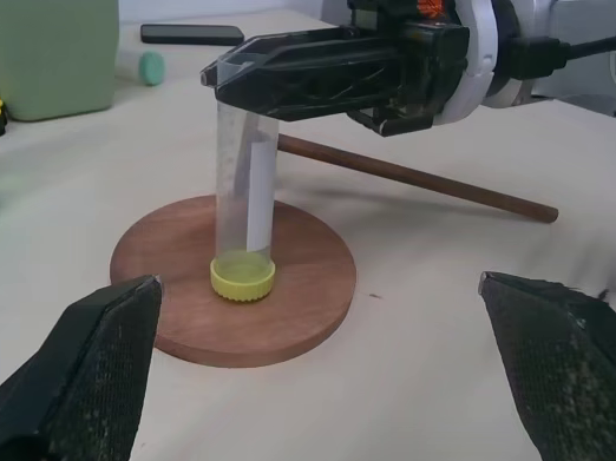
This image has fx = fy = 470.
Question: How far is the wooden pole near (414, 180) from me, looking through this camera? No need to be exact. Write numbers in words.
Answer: thirteen inches

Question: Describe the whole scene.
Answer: A black robotic gripper is at the top of a clear tube that stands on a round brown board on a white table. A brown wooden rod lies behind it, with a green container and a dark, flat object further back. Dark gripper fingers show at the lower left and right edges of the view.

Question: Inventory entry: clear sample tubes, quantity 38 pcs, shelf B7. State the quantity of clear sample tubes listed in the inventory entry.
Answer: 38 pcs

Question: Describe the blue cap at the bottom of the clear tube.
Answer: The cap at the bottom of the clear tube is yellow, not blue, and has a ridged edge.

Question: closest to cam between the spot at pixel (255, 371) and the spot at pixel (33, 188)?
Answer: the spot at pixel (255, 371)

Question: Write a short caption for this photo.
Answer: A robot gripper reaches for a clear tube standing on a round wooden board.

